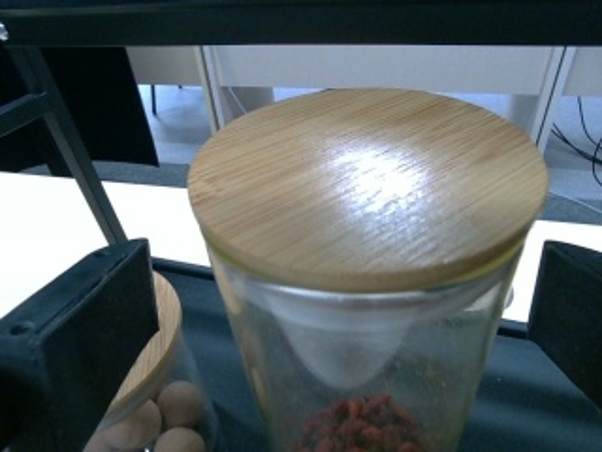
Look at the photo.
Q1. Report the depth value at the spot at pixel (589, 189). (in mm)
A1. About 1411 mm

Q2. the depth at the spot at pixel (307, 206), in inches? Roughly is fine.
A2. About 3 in

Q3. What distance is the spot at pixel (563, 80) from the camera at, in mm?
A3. About 1250 mm

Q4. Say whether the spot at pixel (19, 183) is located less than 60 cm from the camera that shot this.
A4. Yes

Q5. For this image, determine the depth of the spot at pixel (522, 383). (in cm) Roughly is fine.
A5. About 20 cm

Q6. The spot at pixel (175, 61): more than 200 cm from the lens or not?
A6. No

